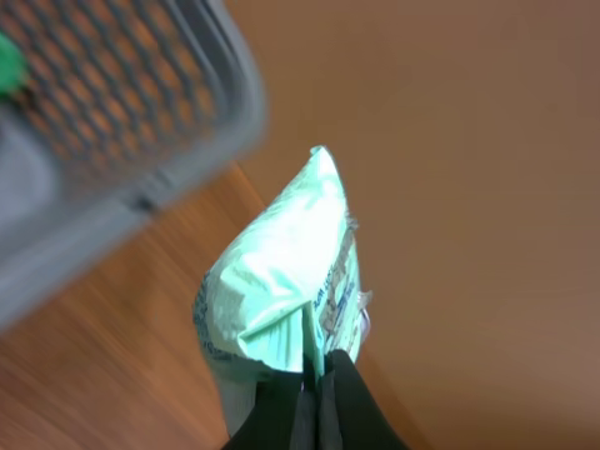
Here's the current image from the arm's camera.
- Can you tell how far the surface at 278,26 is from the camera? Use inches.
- Its depth is about 23.0 inches.
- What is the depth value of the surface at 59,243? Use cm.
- Close to 18.3 centimeters.
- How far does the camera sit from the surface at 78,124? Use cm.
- Maybe 39.2 centimeters.
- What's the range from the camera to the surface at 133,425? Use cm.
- Its depth is about 44.5 centimeters.
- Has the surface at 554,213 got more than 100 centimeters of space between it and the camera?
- nope
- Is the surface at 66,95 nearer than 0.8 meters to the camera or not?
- yep
